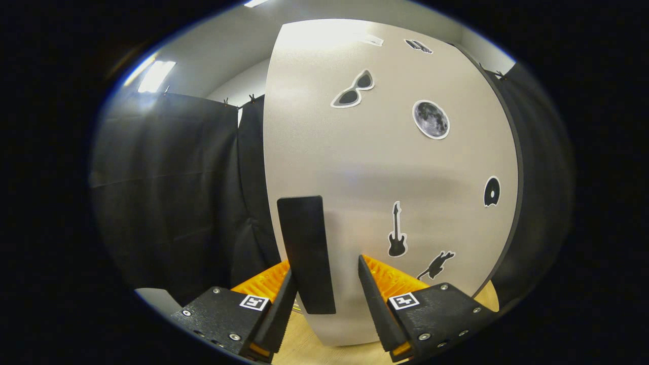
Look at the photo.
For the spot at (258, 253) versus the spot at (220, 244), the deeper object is the spot at (258, 253).
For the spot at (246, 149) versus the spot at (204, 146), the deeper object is the spot at (246, 149).
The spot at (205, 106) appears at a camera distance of 0.755m.
